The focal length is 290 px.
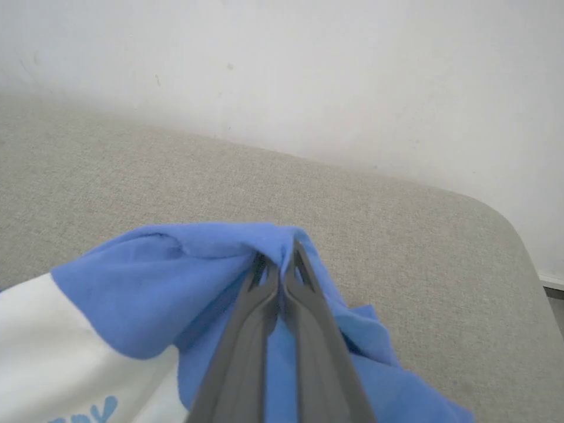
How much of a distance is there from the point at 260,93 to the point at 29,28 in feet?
1.27

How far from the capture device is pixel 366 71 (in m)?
0.41

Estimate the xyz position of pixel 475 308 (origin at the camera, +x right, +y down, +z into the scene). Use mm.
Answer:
(198, 100, 294)

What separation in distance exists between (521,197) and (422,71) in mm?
322

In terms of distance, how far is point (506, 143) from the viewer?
0.45 meters

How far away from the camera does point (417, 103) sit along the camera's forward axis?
42.8cm

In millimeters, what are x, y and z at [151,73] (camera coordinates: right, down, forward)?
(-214, -227, 471)

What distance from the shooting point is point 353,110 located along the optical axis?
456 millimetres

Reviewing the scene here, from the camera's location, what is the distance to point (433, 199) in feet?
1.32

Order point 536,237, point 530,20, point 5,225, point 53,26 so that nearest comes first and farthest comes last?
point 5,225 < point 530,20 < point 53,26 < point 536,237

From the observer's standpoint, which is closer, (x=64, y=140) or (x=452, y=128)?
(x=64, y=140)

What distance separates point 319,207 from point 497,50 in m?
0.30

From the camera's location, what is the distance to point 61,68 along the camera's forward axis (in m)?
0.49

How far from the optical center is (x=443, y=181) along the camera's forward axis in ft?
1.73

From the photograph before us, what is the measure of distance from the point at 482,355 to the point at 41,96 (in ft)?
2.61

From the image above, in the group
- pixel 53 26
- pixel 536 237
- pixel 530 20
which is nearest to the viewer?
pixel 530 20

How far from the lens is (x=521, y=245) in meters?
0.39

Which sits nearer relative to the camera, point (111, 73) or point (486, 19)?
point (486, 19)

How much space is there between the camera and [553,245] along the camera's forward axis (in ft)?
1.97

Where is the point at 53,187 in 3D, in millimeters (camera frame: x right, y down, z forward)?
(-245, -26, 304)

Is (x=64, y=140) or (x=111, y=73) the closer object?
(x=64, y=140)

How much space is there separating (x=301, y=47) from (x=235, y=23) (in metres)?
0.10

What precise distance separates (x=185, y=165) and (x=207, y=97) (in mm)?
188
